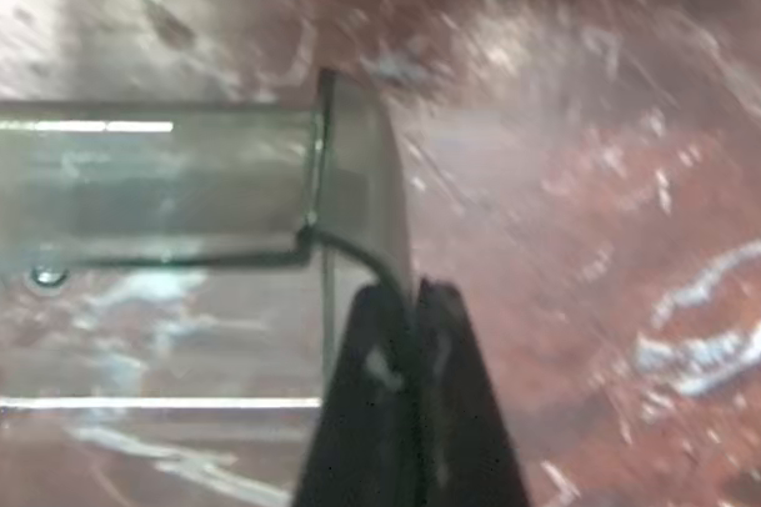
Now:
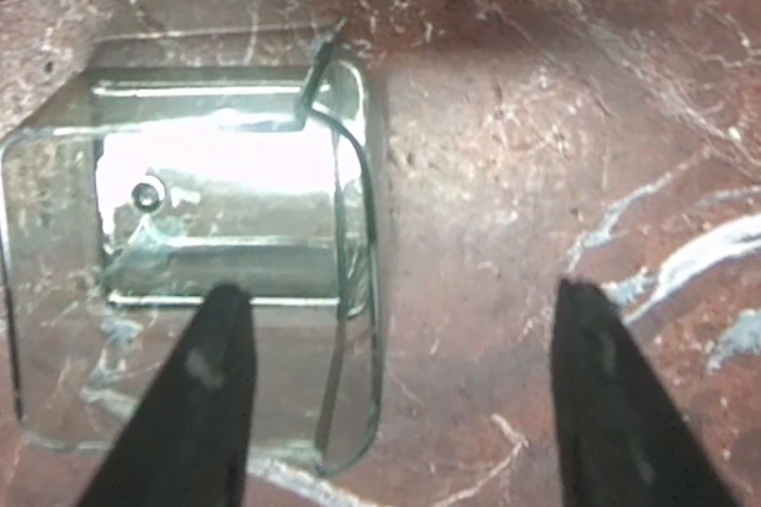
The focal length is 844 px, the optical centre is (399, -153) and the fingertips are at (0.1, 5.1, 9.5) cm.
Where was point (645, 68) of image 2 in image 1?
out of view
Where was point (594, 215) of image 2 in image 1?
[690, 271]
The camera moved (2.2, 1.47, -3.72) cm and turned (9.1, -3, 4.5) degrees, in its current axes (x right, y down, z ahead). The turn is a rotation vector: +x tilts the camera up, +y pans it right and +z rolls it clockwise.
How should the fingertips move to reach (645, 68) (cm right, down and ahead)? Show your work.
Match in image 1: out of view, so can't triangulate
Depth ≈ 15.2 cm
Right of the camera ≈ 4.4 cm
Down from the camera ≈ 3.7 cm
From the fingertips = (right, down, depth) - fingertips = (4.4, 3.7, 15.2) - (0.1, 5.1, 9.5) = (4.3, -1.4, 5.7) cm
Between the fingers? no
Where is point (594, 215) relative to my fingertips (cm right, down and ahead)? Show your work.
Match in image 1: (690, 271)
Lens distortion: small
Without the rotation = (690, 271) rotated by (-9.1, 3, -4.5) degrees = (815, 437)
Disparity in y = 437 - 215 = 222 px
Pixels from centre = 437 - (-153) = 590 px
Depth = (focal length * move down - pixels from centre * move ahead) / disparity = (844 * 1.47 - 590 * (-3.72)) / 222 = (1240.68 - (-2194.8)) / 222 = 3435.48 / 222 = 15.5 cm
Right of the camera ≈ 3.6 cm
Down from the camera ≈ 6.3 cm
From the fingertips = (right, down, depth) - fingertips = (3.6, 6.3, 15.5) - (0.1, 5.1, 9.5) = (3.5, 1.2, 6.0) cm
Between the fingers? no
